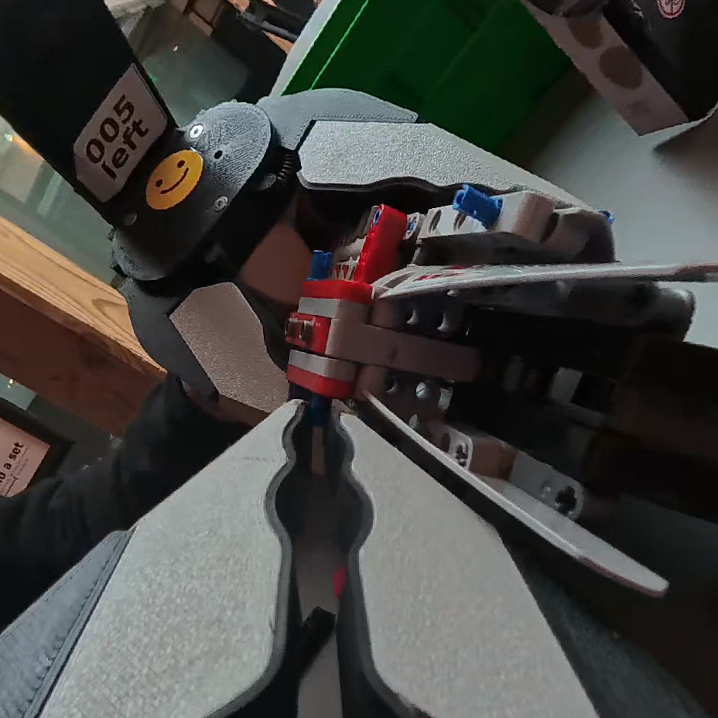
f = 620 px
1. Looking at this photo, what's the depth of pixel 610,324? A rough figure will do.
Estimated at 12 centimetres.
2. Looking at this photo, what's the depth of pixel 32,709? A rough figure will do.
Estimated at 6 centimetres.
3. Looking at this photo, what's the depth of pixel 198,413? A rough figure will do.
Estimated at 32 centimetres.
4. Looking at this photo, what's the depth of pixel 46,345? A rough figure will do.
Estimated at 103 centimetres.
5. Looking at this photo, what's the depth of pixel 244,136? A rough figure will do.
Estimated at 23 centimetres.
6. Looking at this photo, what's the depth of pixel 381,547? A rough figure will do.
Estimated at 9 centimetres.
